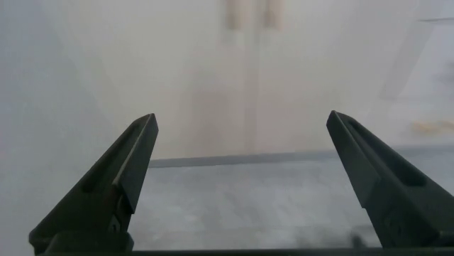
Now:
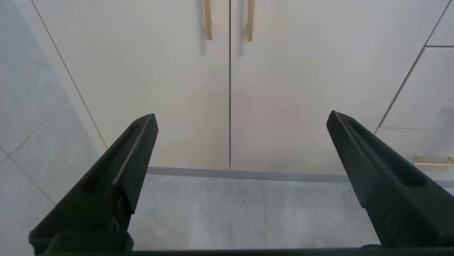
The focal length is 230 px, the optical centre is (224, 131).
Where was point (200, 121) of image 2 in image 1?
[223, 109]
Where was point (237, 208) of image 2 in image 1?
[260, 190]
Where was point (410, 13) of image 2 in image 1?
out of view
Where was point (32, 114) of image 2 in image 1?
[71, 116]
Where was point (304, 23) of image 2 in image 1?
[319, 9]
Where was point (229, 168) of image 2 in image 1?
[247, 153]
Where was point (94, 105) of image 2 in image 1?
[122, 104]
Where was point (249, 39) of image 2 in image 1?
[272, 29]
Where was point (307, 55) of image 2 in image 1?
[322, 37]
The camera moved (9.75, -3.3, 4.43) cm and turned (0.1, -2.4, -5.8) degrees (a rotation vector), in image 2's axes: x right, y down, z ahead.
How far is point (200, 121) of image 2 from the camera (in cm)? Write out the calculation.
Match in image 1: (223, 109)
Lens distortion: small
With the camera's turn undone = (223, 109) rotated by (-0.1, 2.4, 5.8) degrees = (235, 110)
Disparity in x = 235 - 200 = 35 px
Pixels from centre = 235 - 224 = 11 px
Depth = (focal length * move right - pixels from centre * move ahead) / disparity = (230 * 9.75 - 11 * 4.43) / 35 = (2242.5 - 48.73) / 35 = 2193.77 / 35 = 62.7 cm
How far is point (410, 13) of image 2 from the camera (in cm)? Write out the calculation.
Match in image 1: out of view, so can't triangulate
Estimated depth ~ 40.9 cm
